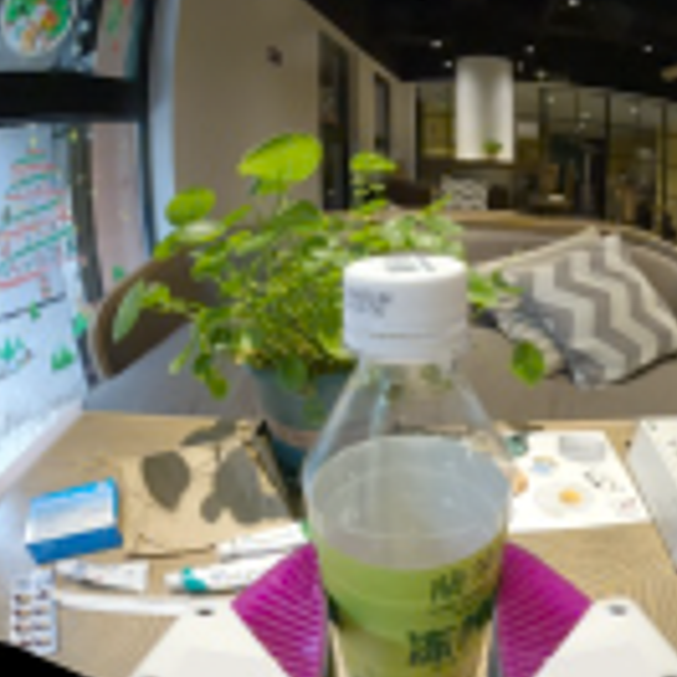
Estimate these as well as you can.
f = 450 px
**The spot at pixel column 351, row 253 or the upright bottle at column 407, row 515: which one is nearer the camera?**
The upright bottle at column 407, row 515, by the look of it.

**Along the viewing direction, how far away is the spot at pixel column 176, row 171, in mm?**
I'd estimate 1621mm.

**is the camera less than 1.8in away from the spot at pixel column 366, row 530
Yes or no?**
no

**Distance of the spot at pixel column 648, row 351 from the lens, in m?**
It's about 0.96m away.

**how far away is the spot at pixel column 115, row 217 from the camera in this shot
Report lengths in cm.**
Estimated at 149cm.

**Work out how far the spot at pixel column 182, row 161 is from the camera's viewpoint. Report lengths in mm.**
1649mm, roughly.

